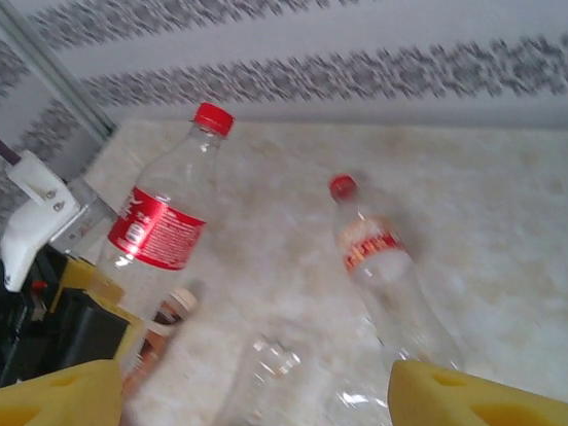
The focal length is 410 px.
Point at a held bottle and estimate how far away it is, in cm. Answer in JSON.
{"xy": [158, 223], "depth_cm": 29.0}
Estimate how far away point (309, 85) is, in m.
0.566
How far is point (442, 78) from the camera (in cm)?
47.5
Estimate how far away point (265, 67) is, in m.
0.570
